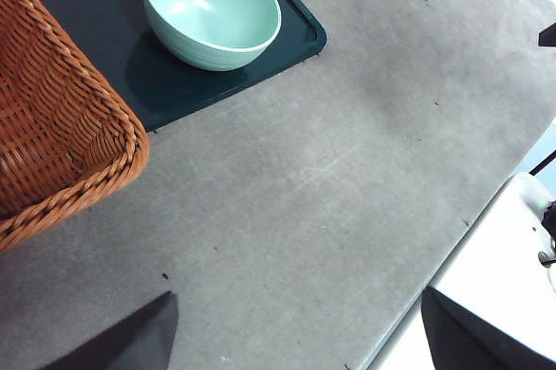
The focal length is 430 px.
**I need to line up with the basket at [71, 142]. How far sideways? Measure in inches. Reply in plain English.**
The side offset from the fingertips to the basket works out to 6.5 inches left.

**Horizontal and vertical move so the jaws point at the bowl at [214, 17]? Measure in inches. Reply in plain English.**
Centering the claw on the bowl means moving it 3.4 inches left and 3.5 inches up.

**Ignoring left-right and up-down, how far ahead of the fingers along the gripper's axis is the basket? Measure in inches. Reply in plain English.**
The basket lies ahead of the gripper tips, along the gripper axis, by 7.8 inches.

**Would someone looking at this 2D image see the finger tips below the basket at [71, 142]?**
Yes.

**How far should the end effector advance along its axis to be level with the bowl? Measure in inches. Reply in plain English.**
The remaining forward travel before the fingers are even with the bowl is 14.3 inches.

